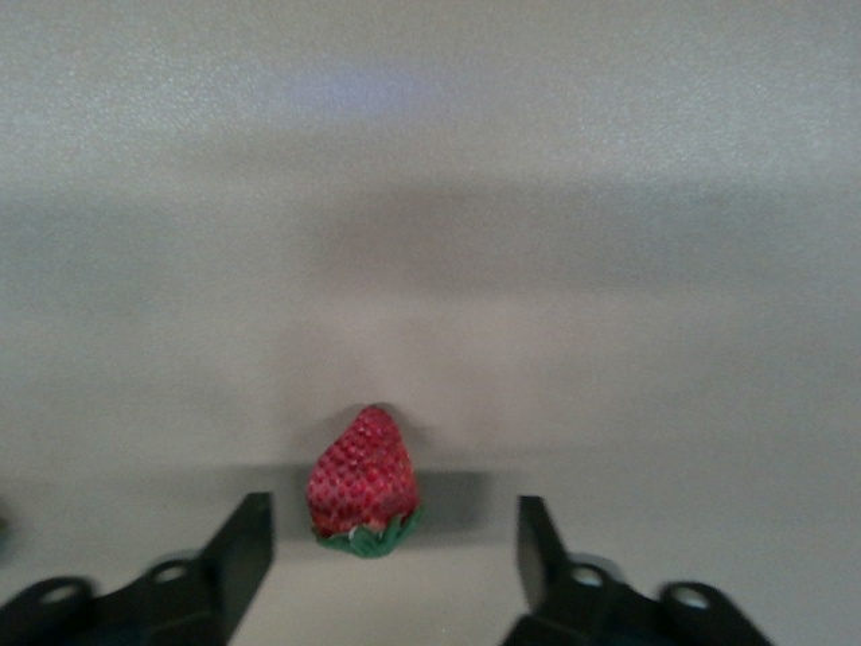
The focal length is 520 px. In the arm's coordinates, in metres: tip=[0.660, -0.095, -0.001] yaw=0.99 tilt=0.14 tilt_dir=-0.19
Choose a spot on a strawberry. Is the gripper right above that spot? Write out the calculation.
Strawberry: pixel (363, 487)
Where the gripper would land: (399, 514)
Offset right in the image ≈ -0.009 m
Offset up in the image ≈ 0.021 m
Image right, in the arm's axes = (cos(yaw), sin(yaw)) = (cos(0.99), sin(0.99)) = (0.549, 0.836)
Image up, in the arm's axes = (-sin(yaw), cos(yaw)) = (-0.836, 0.549)
Move = offset right · image right + offset up · image up = -0.009 · (0.549, 0.836) + 0.021 · (-0.836, 0.549) = (-0.022, 0.004) m
Goal = tip + move = (0.660, -0.095) + (-0.022, 0.004) = (0.638, -0.091) m
Distance to move = √((-0.022)² + 0.004²) = 0.022 m
Lined up (within 0.02 m)? 0.022 ≥ 0.02, so no
